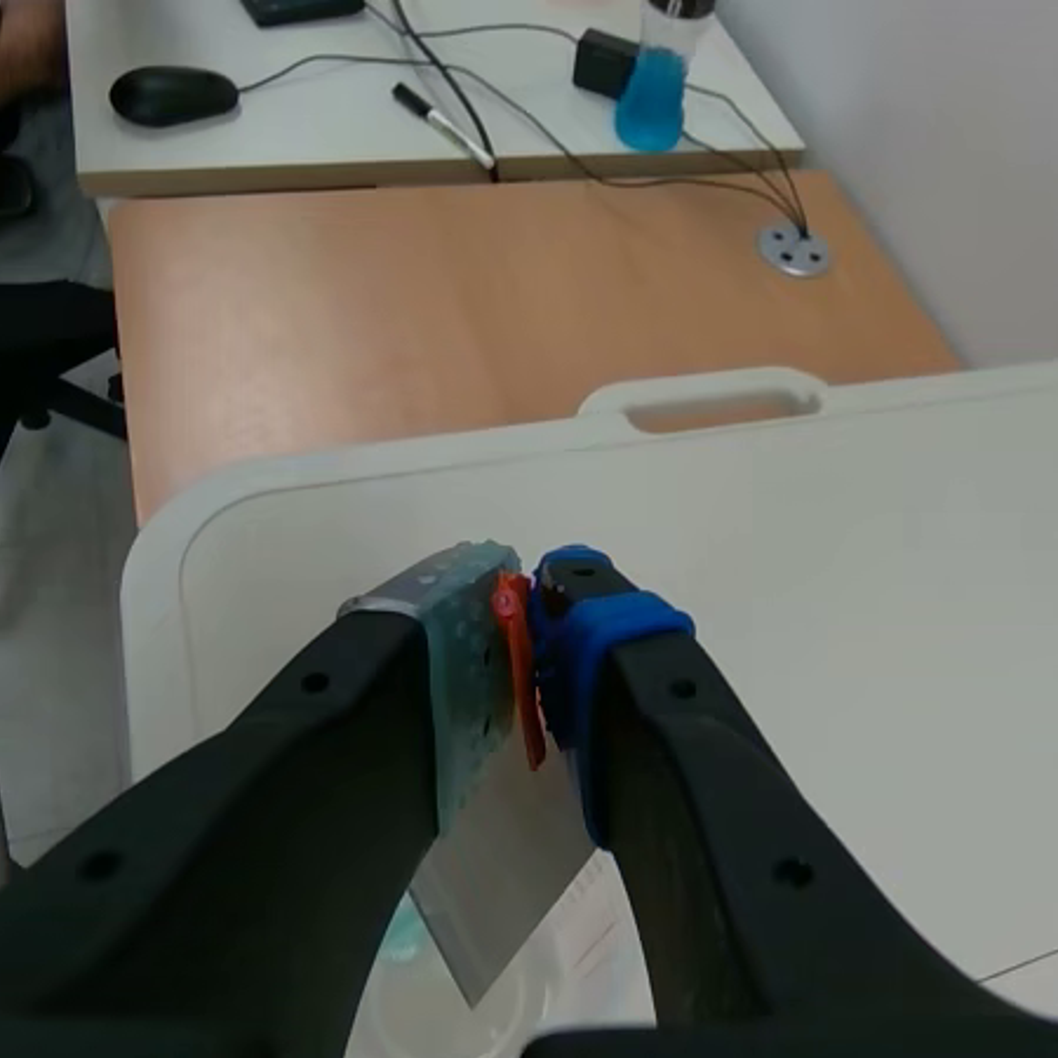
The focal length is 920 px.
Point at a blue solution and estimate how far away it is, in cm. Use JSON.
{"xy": [652, 106], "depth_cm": 86.6}
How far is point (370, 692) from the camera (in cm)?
9.0
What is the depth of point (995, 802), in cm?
36.1
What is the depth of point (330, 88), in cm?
84.1
